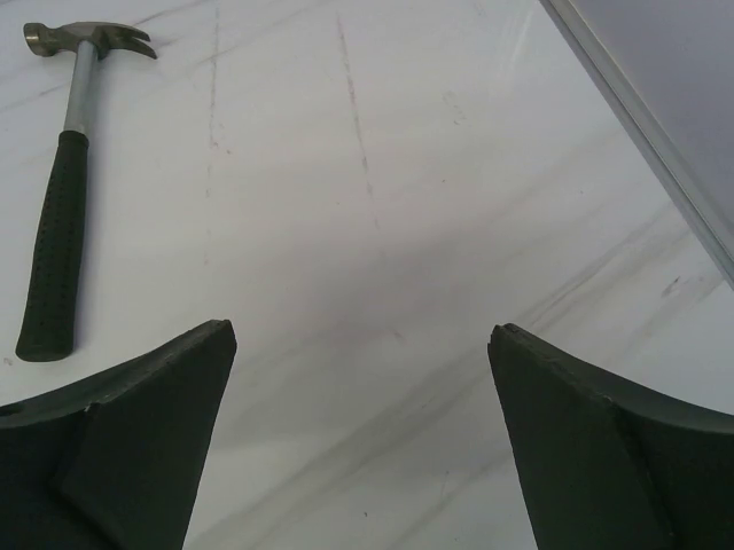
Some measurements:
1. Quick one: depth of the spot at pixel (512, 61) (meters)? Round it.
approx. 0.33 m
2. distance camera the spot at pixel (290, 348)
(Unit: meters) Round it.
approx. 0.22 m
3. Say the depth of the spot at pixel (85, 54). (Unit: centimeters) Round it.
approx. 30 cm
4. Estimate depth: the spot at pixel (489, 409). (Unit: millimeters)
approx. 204 mm
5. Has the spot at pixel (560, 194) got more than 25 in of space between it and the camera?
no
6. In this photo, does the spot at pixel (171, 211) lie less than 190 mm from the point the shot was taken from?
no
